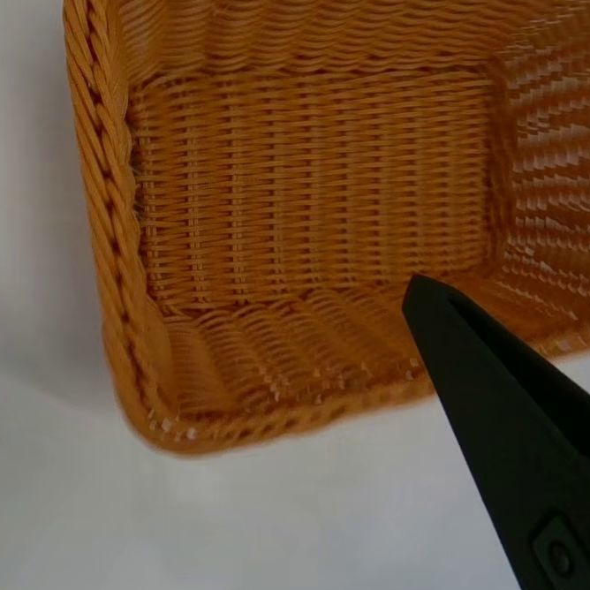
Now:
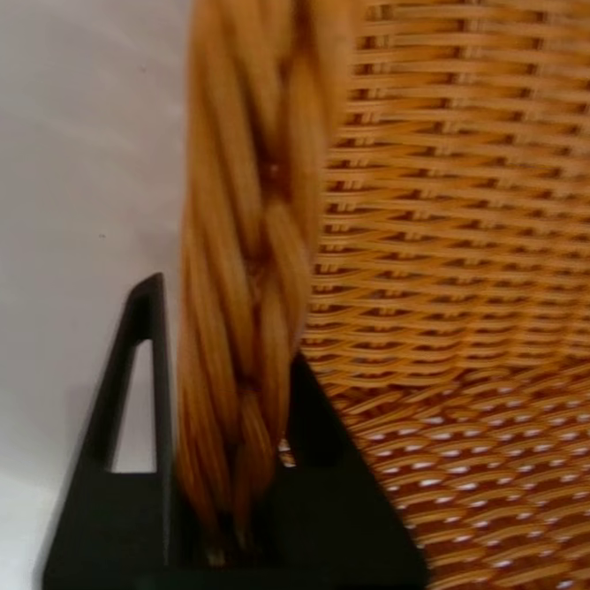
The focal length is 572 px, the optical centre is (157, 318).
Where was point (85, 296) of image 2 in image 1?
[58, 260]
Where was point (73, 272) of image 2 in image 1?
[49, 246]
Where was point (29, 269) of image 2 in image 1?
[26, 246]
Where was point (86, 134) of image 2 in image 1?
[46, 172]
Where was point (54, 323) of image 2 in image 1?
[43, 278]
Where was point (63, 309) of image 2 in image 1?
[47, 269]
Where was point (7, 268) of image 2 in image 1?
[14, 246]
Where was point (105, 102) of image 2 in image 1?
[53, 156]
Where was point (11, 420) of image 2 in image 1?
[25, 346]
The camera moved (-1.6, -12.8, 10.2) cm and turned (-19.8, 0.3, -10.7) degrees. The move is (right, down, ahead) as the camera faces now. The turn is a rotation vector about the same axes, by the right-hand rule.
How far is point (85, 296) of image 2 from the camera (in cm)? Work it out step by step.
Same point in image 1: (58, 260)
Lens distortion: small
Corrected for the turn = (58, 260) rotated by (19.8, -0.3, 10.7) degrees = (78, 24)
Disparity in y = 24 - 296 = -272 px
Pixels from centre = 24 - 318 = -294 px
Depth = (focal length · move down - pixels from centre · move ahead) / disparity = (572 · (-12.8) - (-294) · 10.2) / (-272) = (-7321.6 - (-2998.8)) / (-272) = -4322.8 / (-272) = 15.9 cm
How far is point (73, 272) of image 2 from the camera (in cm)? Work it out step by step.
Same point in image 1: (49, 246)
Lens distortion: small
Corrected for the turn = (49, 246) rotated by (19.8, -0.3, 10.7) degrees = (70, 5)
Disparity in y = 5 - 272 = -267 px
Pixels from centre = 5 - 318 = -313 px
Depth = (focal length · move down - pixels from centre · move ahead) / disparity = (572 · (-12.8) - (-313) · 10.2) / (-267) = (-7321.6 - (-3192.6)) / (-267) = -4129 / (-267) = 15.5 cm
